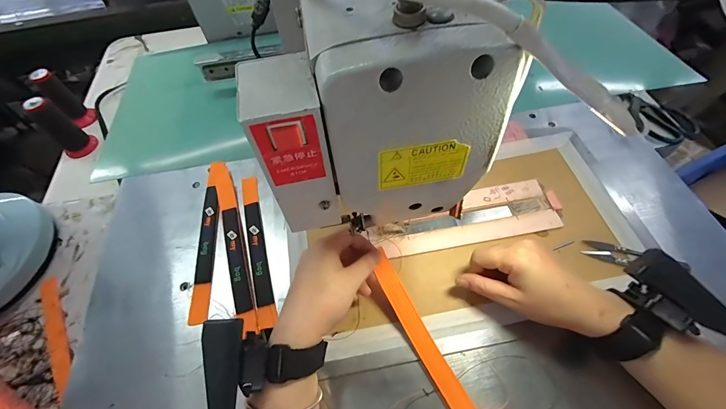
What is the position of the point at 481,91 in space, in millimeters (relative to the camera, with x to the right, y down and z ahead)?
(64, -61, 177)

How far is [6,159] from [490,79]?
2452 mm

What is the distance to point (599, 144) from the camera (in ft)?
1.519

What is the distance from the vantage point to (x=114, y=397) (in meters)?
0.324

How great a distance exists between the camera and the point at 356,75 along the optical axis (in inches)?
6.33

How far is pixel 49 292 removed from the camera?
0.434 m

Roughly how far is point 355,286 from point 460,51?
21.7cm

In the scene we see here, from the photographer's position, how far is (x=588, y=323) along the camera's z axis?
0.281 metres

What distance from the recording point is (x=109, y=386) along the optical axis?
1.074 ft

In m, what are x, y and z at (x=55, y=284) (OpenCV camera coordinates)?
(-0.413, 0.108, 0.437)

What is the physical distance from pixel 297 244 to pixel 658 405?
37.9 cm

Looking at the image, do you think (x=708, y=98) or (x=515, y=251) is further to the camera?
(x=708, y=98)

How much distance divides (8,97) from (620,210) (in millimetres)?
2387

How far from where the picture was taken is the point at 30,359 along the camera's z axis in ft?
1.296

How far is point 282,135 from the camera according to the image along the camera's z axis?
0.583 feet

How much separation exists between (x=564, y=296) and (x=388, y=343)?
0.553ft

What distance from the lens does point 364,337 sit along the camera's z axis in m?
0.333

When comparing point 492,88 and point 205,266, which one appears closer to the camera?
point 492,88

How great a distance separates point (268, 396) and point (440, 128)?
9.09 inches

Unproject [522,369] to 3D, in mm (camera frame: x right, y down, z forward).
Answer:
(154, 159, 314)

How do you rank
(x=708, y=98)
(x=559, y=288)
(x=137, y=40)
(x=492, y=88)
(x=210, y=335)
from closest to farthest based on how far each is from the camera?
(x=492, y=88) < (x=210, y=335) < (x=559, y=288) < (x=137, y=40) < (x=708, y=98)

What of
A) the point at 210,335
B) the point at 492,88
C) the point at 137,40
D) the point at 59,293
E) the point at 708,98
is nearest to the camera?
the point at 492,88

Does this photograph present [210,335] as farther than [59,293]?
No
